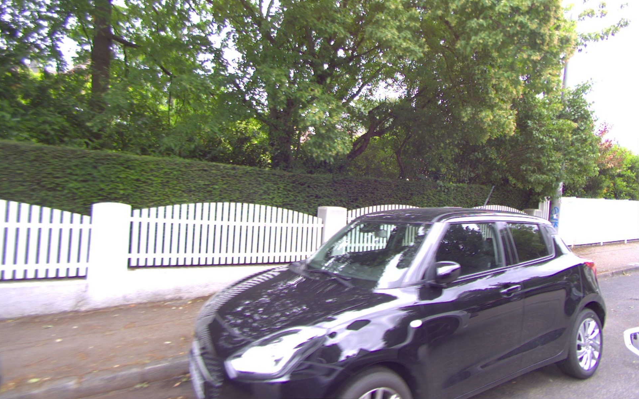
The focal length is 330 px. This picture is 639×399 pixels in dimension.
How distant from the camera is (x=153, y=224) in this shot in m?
4.76

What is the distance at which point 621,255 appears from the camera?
946cm

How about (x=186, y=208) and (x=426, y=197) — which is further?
(x=426, y=197)

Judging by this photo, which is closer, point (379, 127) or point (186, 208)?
point (186, 208)

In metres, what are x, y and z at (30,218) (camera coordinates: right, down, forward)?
(-3.52, 0.22, 4.01)

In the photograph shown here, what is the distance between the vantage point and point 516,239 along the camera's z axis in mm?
3327

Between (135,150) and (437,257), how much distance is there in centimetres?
562

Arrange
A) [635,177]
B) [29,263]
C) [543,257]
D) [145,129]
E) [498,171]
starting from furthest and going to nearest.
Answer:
[635,177], [498,171], [145,129], [29,263], [543,257]

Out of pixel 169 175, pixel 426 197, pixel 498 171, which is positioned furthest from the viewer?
pixel 498 171

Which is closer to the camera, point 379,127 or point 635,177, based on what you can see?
point 379,127

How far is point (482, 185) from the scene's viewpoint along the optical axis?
908cm

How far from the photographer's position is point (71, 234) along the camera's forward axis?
4.22 meters

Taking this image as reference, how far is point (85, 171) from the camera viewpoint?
4.57 m

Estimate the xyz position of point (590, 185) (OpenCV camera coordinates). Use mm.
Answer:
(9935, -488, 11997)

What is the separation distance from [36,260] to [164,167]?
1.92m

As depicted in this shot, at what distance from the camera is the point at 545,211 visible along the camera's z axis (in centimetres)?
993

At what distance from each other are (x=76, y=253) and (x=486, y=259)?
5.15 meters

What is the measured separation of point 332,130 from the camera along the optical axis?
215 inches

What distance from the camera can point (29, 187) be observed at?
430cm

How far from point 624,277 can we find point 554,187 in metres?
3.02

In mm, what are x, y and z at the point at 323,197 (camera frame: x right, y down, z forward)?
(75, -33, 6618)

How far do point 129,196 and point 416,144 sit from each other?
253 inches

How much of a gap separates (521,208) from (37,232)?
1116 centimetres
